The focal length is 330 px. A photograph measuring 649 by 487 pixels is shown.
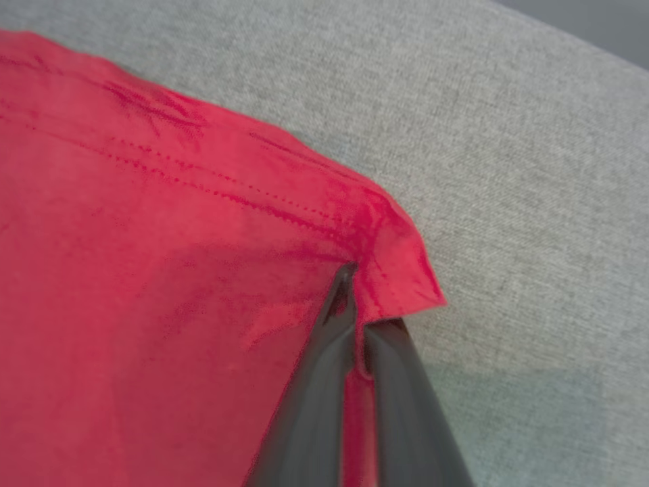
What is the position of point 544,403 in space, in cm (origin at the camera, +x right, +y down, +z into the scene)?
(7.3, 5.3, 10.4)

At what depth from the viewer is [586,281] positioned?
0.107m

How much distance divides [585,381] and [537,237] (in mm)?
50

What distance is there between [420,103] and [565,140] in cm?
5.5

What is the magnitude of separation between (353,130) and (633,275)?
111 millimetres

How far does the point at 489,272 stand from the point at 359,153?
2.28 inches

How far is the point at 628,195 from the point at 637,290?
0.034 meters

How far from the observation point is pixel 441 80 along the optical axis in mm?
113

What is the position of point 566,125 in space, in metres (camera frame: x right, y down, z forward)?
(0.088, -0.043, 0.113)

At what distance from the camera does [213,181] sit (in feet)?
0.337

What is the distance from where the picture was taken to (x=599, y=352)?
103 mm

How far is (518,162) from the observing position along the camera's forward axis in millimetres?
111

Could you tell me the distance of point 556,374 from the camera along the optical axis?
0.105m

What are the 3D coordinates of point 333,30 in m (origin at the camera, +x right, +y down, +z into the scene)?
(0.003, -0.076, 0.116)

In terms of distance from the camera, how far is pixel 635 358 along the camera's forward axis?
102mm

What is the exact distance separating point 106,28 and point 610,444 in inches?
8.66

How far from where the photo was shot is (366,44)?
0.114m

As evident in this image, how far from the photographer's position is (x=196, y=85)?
0.111 m
